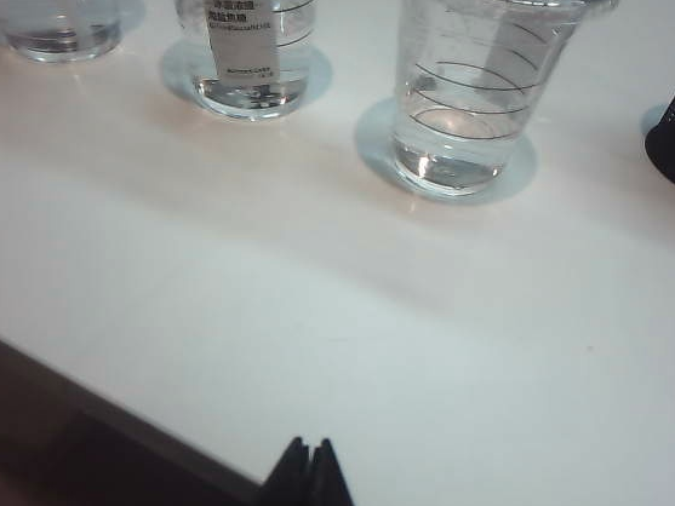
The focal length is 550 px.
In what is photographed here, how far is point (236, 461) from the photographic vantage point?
0.179 meters

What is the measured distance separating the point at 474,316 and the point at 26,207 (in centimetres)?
19.7

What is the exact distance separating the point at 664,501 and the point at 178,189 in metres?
0.230

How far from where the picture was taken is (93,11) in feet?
1.041

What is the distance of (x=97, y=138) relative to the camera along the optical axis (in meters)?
0.282

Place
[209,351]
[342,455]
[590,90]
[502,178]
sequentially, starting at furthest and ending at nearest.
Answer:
[590,90] → [502,178] → [209,351] → [342,455]

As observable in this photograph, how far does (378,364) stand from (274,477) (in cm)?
12.3

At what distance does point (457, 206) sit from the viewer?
0.270 m

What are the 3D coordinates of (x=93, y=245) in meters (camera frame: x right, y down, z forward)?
(-0.101, -0.003, 0.235)

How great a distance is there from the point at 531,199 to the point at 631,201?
56 millimetres

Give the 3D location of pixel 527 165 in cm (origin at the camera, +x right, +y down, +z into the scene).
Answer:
(10.4, -4.8, 29.8)

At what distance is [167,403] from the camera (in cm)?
19.0

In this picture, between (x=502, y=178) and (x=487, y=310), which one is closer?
(x=487, y=310)

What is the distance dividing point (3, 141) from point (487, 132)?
0.755 feet

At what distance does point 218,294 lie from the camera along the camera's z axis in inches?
8.76

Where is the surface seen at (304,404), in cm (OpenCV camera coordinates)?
(-1.1, 5.3, 19.3)

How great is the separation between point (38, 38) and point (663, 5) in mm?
492

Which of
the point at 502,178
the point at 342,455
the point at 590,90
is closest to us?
the point at 342,455

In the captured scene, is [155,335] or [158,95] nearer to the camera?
[155,335]

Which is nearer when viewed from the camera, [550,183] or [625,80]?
[550,183]

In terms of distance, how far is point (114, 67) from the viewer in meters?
0.328

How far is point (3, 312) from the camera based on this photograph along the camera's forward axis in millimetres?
209

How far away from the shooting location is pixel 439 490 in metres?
0.177
